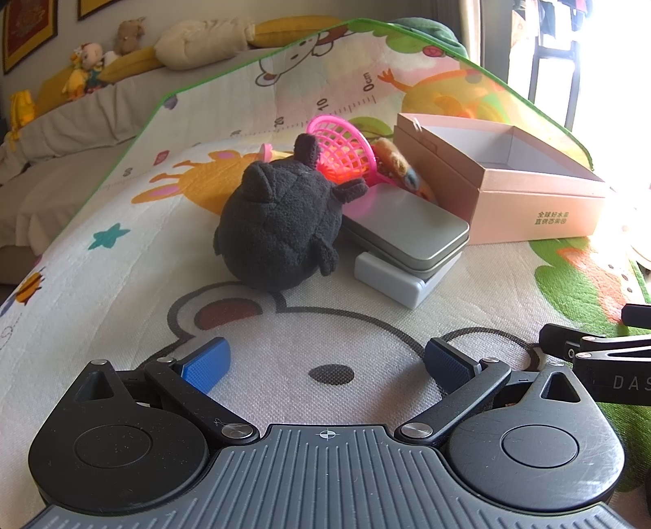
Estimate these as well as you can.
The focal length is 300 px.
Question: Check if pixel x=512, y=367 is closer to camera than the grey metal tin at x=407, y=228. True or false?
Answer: true

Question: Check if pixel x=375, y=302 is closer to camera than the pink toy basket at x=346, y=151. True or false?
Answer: true

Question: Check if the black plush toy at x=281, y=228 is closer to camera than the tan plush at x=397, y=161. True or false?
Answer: true

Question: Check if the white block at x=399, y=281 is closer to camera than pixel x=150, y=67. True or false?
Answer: true

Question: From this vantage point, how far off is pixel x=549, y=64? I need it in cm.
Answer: 189.2 centimeters

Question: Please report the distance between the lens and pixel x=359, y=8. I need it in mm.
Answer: 959 millimeters

